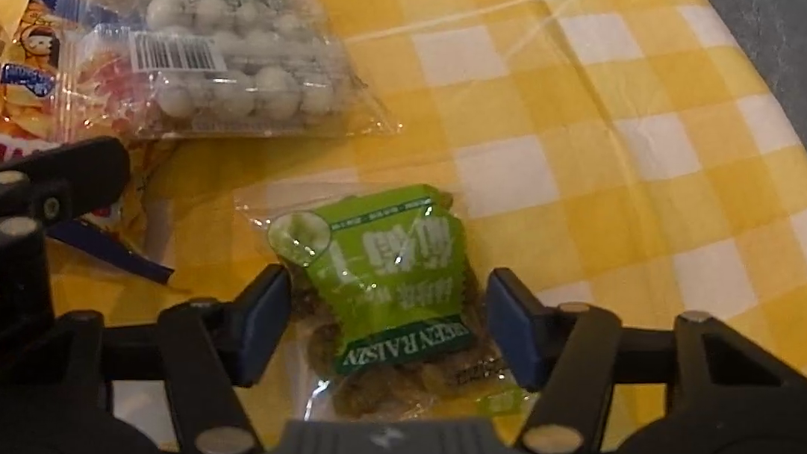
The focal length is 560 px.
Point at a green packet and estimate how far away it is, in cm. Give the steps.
Location: (384, 257)
Edges: (356, 196), (398, 365)
Size in the image = sqrt((398 - 356)^2 + (365 - 196)^2) = 174 px
Real size: about 4.3 cm
Depth = focal length * real size / size in the image = 560 * 4.3 / 174 = 13.8 cm
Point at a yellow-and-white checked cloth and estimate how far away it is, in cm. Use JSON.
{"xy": [558, 75], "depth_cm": 21.2}
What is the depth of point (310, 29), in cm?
19.4
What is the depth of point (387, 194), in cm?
14.4
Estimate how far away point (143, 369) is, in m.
0.081
